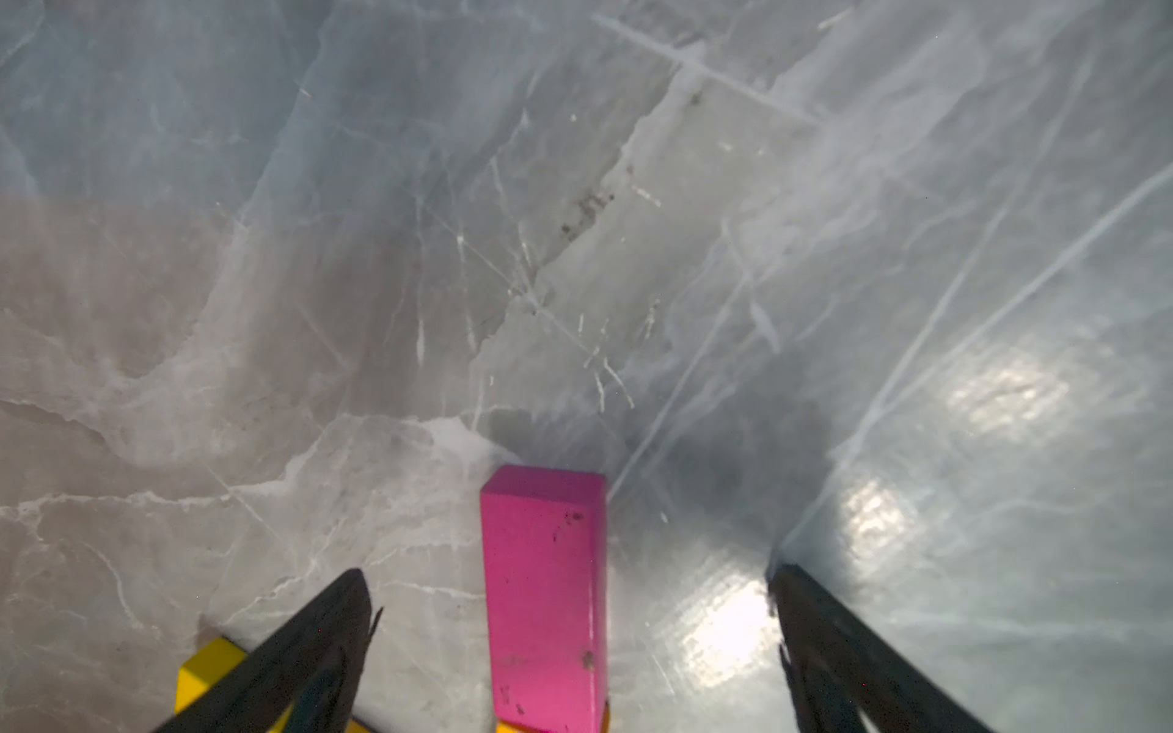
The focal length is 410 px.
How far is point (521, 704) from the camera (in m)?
0.108
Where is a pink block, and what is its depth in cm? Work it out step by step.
Pixel: (544, 510)
Edge pixels: (487, 600), (605, 599)
Span in the image = sqrt((605 - 487)**2 + (600 - 599)**2) = 118 px
True span ~ 3.0 cm
Depth = focal length * true span / span in the image = 410 * 3.0 / 118 = 10.4 cm
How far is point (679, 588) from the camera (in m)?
0.105
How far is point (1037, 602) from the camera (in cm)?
8.5
